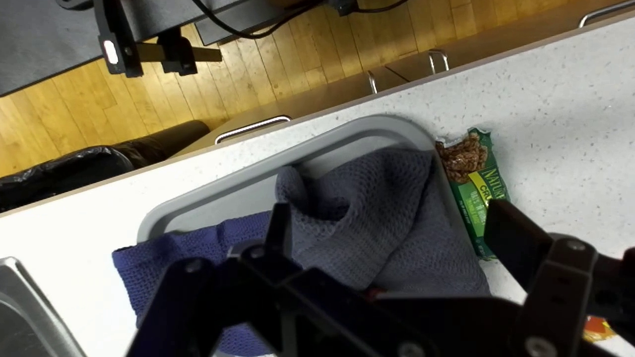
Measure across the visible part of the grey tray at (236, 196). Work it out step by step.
Real size ≈ 27.6 cm
Opposite edges: (139, 227), (418, 126)
Size in the image = √((418 − 139)² + (227 − 126)²) = 297 px
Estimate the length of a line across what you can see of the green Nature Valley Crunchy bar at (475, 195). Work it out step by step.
Real size ≈ 4.2 cm
Opposite edges: (456, 202), (505, 185)
Size in the image = √((505 − 456)² + (202 − 185)²) = 52 px
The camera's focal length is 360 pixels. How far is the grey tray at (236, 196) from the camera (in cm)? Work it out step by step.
Distance from the camera = focal length × real size / size in the image = 360 × 27.6 / 297 = 33.5 cm
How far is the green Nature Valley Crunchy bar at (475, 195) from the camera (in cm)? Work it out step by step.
Distance from the camera = focal length × real size / size in the image = 360 × 4.2 / 52 = 29.1 cm
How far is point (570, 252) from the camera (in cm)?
10.7
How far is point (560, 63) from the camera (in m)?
0.291
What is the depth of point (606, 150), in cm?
31.1
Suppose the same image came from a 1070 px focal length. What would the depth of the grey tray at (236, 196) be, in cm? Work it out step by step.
Distance from the camera = focal length × real size / size in the image = 1070 × 27.6 / 297 = 99.4 cm
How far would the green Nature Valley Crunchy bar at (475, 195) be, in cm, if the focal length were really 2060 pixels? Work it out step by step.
Distance from the camera = focal length × real size / size in the image = 2060 × 4.2 / 52 = 166.4 cm
